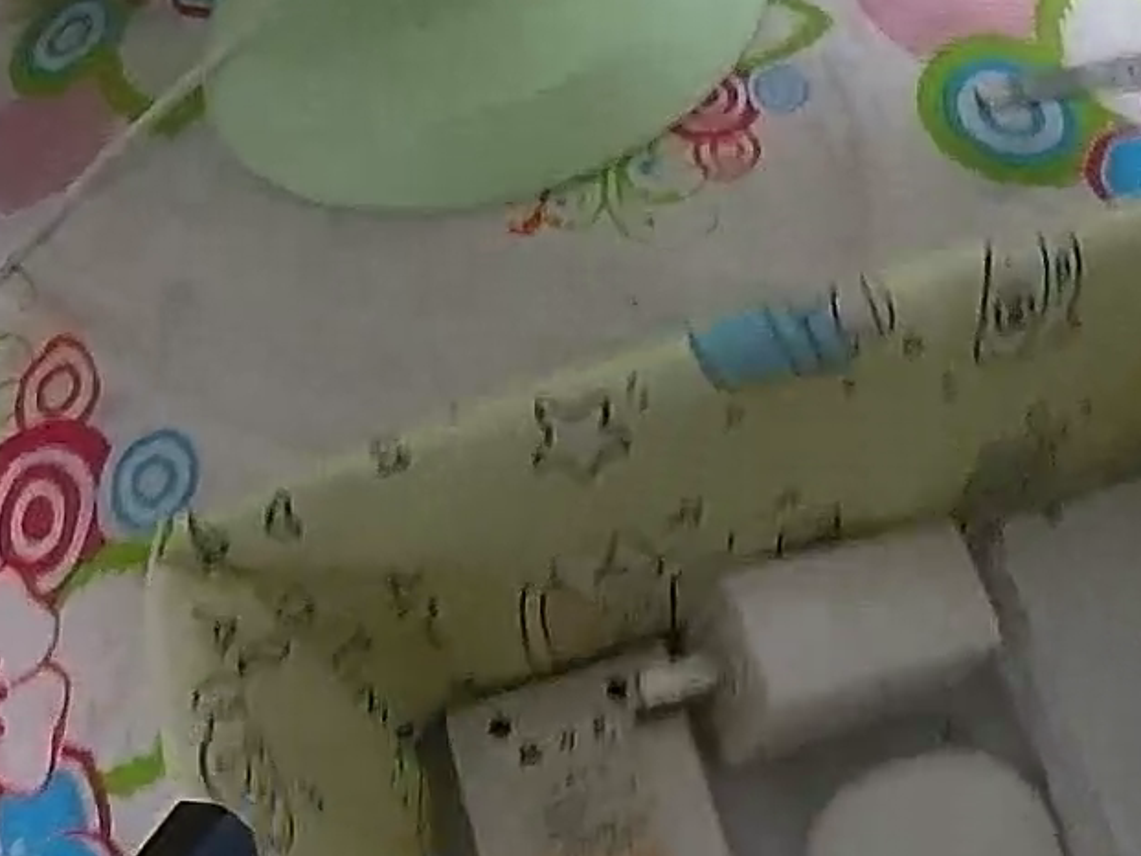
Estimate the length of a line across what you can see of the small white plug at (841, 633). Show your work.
Physical size ≈ 3.0 cm
Edges: (818, 552), (867, 719)
Size in pixels = √((867 - 818)² + (719 - 552)²) = 174 px
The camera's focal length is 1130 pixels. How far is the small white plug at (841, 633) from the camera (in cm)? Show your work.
Distance = focal length · physical size / size in pixels = 1130 · 3.0 / 174 = 19.5 cm
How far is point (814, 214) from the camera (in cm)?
28.2
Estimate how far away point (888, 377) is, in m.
0.16
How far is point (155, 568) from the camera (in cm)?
14.5
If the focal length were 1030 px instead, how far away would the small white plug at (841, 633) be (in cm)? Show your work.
Distance = focal length · physical size / size in pixels = 1030 · 3.0 / 174 = 17.8 cm
